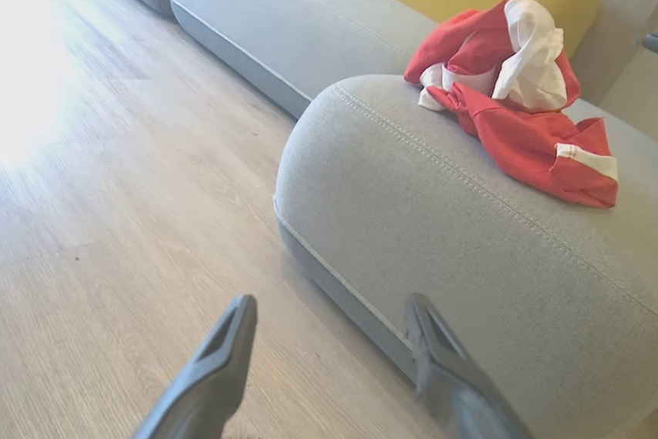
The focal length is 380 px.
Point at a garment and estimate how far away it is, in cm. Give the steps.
Location: (489, 65)
Edges: (442, 24), (616, 162)
Size in the image = √((616 - 442)² + (162 - 24)²) = 222 px
Actual size ≈ 24.9 cm
Depth = focal length · actual size / size in the image = 380 · 24.9 / 222 = 42.6 cm
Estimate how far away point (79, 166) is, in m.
0.718
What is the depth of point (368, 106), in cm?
47.8
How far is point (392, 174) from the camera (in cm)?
45.7
